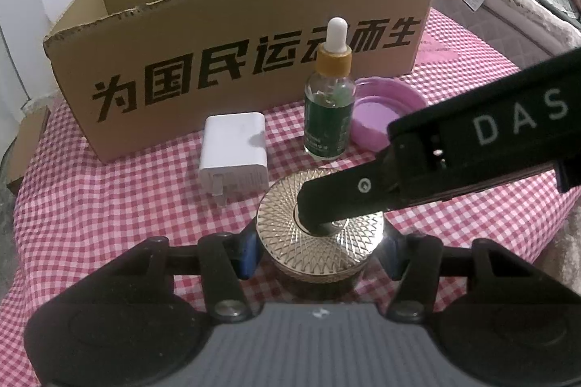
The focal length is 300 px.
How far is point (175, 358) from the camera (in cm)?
4.0
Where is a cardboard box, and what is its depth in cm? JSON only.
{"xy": [147, 54], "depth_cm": 15.8}
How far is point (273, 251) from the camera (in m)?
0.123
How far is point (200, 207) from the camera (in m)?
0.179
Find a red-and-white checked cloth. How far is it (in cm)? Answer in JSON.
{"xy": [80, 210], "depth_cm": 16.2}
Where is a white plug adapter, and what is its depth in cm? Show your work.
Position in the image: (232, 167)
Edge pixels: (200, 160), (266, 157)
Apparent span = sqrt((266 - 200)^2 + (160 - 157)^2) = 66 px
Physical span ≈ 4.1 cm
Distance from the camera = focal length * physical span / apparent span = 300 * 4.1 / 66 = 18.6 cm
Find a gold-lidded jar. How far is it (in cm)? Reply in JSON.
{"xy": [331, 259], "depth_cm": 12.1}
